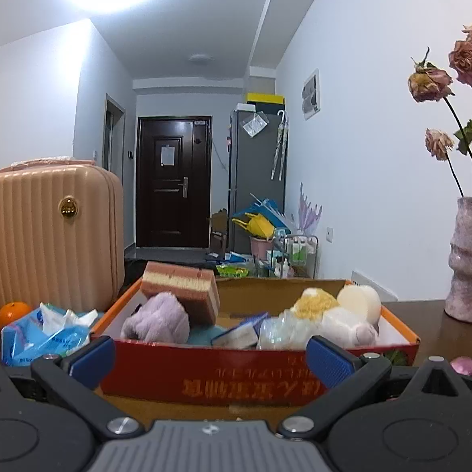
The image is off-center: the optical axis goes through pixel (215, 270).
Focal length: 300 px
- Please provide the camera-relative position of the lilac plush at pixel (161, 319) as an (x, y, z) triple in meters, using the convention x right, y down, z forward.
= (-0.045, 0.048, 0.258)
